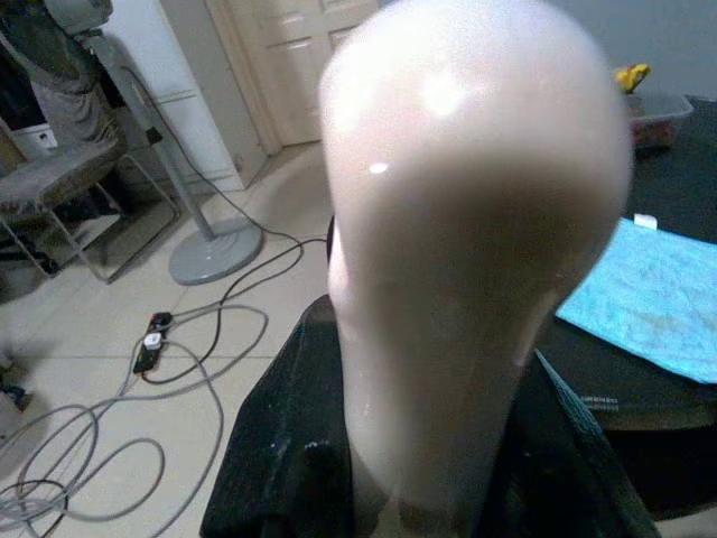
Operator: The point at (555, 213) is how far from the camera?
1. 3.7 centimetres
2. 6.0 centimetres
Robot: 2. 6.0 centimetres
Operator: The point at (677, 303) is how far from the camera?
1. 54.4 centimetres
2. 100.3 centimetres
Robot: 1. 54.4 centimetres
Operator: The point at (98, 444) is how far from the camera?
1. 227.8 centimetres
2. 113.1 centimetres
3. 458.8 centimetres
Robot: 2. 113.1 centimetres
